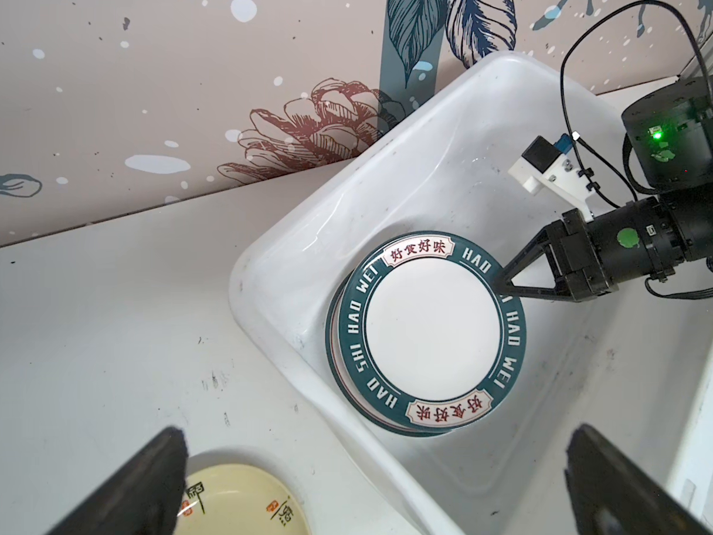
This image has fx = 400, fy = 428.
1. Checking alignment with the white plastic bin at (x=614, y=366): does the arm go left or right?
right
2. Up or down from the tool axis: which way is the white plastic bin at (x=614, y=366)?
down
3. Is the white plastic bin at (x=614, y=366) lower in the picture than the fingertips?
no
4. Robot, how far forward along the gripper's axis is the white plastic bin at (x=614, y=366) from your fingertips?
0.236 meters
